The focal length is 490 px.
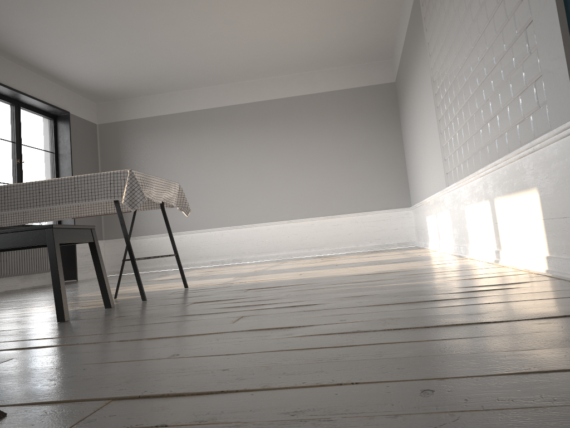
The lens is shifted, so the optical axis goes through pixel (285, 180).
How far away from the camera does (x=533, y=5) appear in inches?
79.5

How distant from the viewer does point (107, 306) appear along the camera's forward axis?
267cm

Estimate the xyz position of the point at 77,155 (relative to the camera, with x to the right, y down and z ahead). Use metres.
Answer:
(-3.32, -0.40, 7.90)

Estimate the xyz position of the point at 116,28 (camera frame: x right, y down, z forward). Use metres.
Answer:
(-2.03, -1.83, 5.92)

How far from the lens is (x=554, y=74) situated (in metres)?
1.90

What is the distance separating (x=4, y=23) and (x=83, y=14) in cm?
90

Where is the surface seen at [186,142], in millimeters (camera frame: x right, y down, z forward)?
(-1673, -641, 8341)

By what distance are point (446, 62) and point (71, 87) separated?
6.12 metres

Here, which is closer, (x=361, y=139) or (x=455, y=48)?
(x=455, y=48)

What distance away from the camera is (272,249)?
26.0 feet

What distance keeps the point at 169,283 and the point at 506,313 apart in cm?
339

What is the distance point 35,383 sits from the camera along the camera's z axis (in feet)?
3.68

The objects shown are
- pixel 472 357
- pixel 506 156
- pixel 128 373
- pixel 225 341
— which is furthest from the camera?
pixel 506 156

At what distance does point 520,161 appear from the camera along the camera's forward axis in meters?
2.47

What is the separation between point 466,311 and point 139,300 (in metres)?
2.13

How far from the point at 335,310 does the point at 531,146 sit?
122cm

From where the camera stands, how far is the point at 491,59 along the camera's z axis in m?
2.65

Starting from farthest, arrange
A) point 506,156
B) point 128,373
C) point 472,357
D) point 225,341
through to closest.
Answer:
point 506,156
point 225,341
point 128,373
point 472,357

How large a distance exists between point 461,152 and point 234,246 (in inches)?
198

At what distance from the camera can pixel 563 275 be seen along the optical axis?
6.70ft

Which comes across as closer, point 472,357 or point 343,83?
point 472,357

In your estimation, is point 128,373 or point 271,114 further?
point 271,114

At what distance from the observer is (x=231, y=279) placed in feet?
13.4
